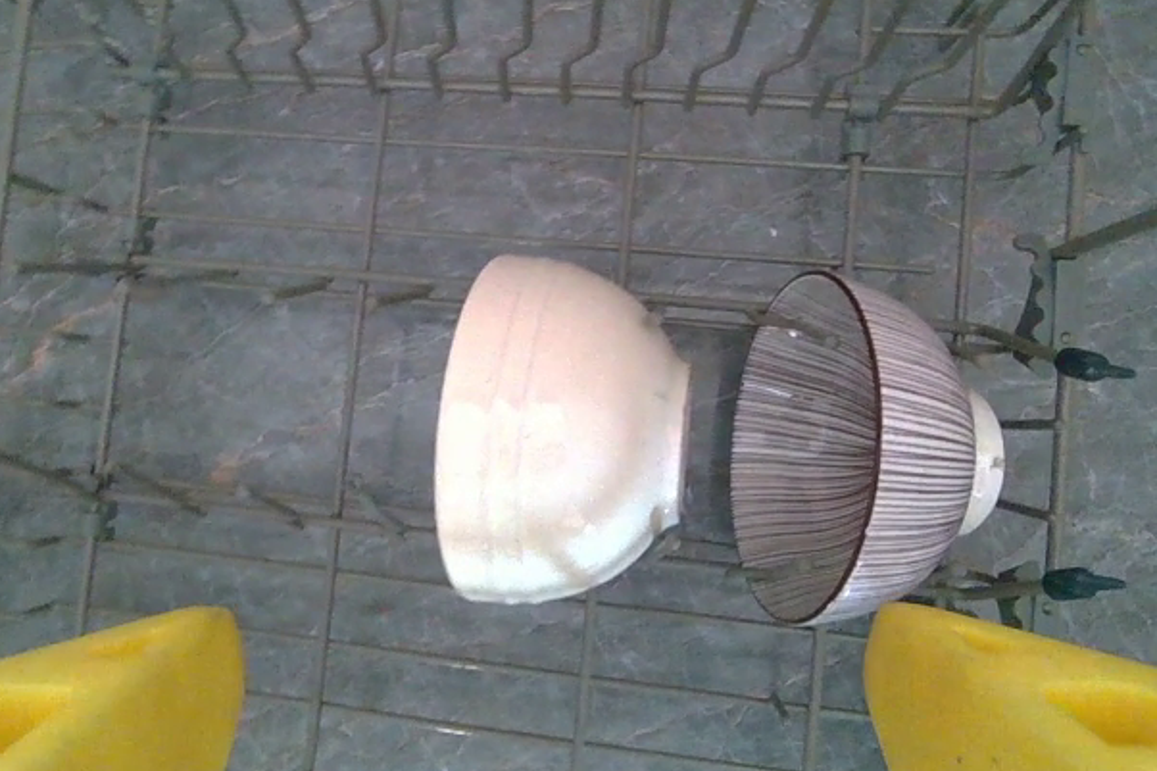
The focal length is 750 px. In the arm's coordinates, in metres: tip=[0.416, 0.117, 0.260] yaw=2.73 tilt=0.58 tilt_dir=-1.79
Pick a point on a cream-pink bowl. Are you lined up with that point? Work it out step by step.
Cream-pink bowl: at (552, 452)
Where the gripper would land: (604, 533)
Error right in the picture ≈ -0.013 m
Error up in the picture ≈ 0.022 m
Picture right, in the arm's axes = (cos(yaw), sin(yaw)) = (cos(2.73), sin(2.73)) = (-0.916, 0.400)
Picture up, in the arm's axes = (-sin(yaw), cos(yaw)) = (-0.400, -0.916)
Move = error right × picture right + error up × picture up = -0.013 × (-0.916, 0.400) + 0.022 × (-0.400, -0.916) = (0.003, -0.025) m
New position = tip + move = (0.416, 0.117) + (0.003, -0.025) = (0.419, 0.092) m
Length of the move = √(0.003² + (-0.025)²) = 0.025 m
Lined up (within 0.02 m)? 0.025 ≥ 0.02, so no
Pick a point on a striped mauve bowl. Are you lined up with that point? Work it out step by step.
Striped mauve bowl: at (831, 470)
Where the gripper would land: (604, 533)
Error right in the picture ≈ 0.079 m
Error up in the picture ≈ 0.015 m
Picture right, in the arm's axes = (cos(yaw), sin(yaw)) = (cos(2.73), sin(2.73)) = (-0.916, 0.400)
Picture up, in the arm's axes = (-sin(yaw), cos(yaw)) = (-0.400, -0.916)
Move = error right × picture right + error up × picture up = 0.079 × (-0.916, 0.400) + 0.015 × (-0.400, -0.916) = (-0.078, 0.018) m
New position = tip + move = (0.416, 0.117) + (-0.078, 0.018) = (0.338, 0.135) m
Length of the move = √((-0.078)² + 0.018²) = 0.080 m
Lined up (within 0.02 m)? 0.080 ≥ 0.02, so no
